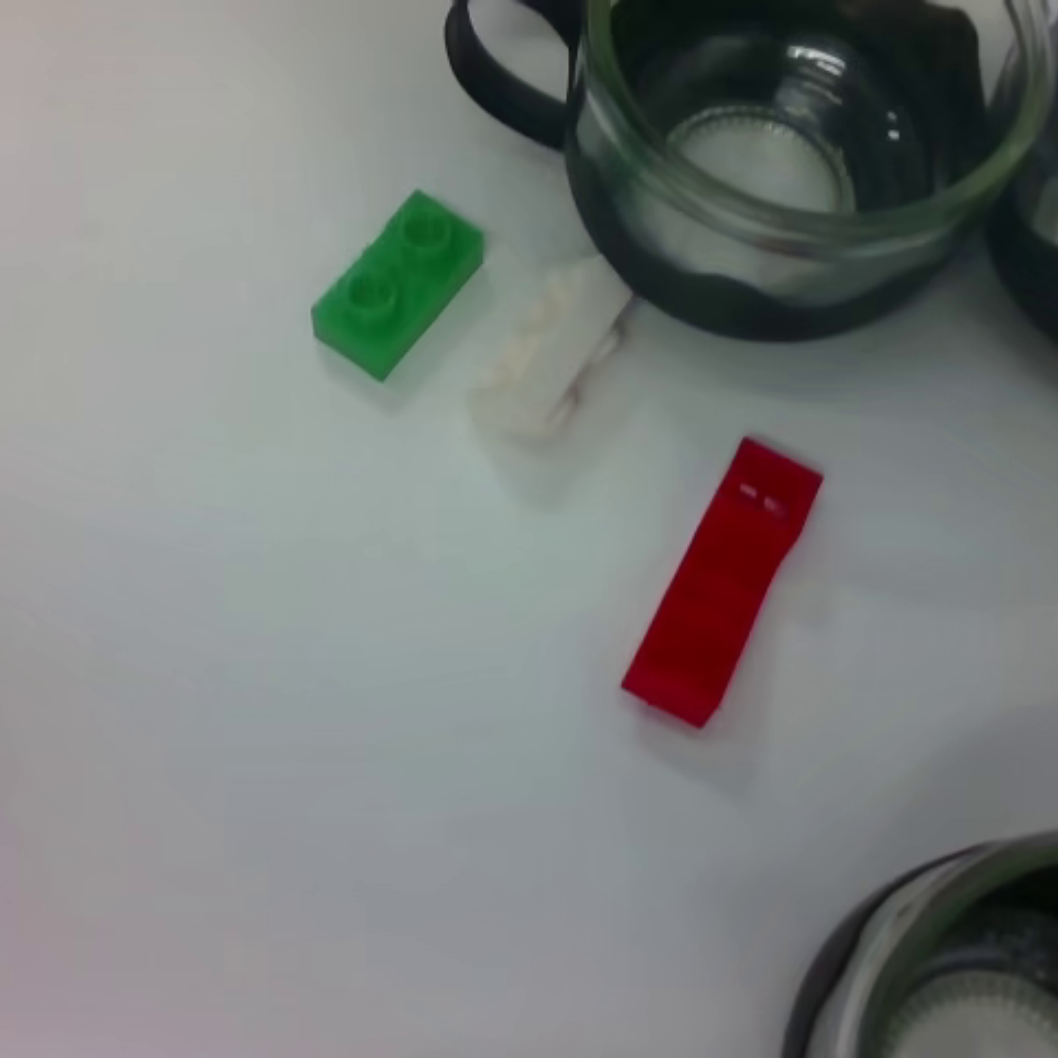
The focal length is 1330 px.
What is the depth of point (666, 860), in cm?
21.9
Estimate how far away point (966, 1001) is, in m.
0.209
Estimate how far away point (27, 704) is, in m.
0.221
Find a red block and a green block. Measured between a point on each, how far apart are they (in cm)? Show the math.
Red block: pixel (691, 651), depth ≈ 22.3 cm
Green block: pixel (382, 307), depth ≈ 23.8 cm
Offset across the image ≈ 8.0 cm
Depth offset = 23.8 − 22.3 = 1.5 cm
Distance = √(offset across the image² + depth offset²) = √(8.0² + 1.5²) = 8.1 cm
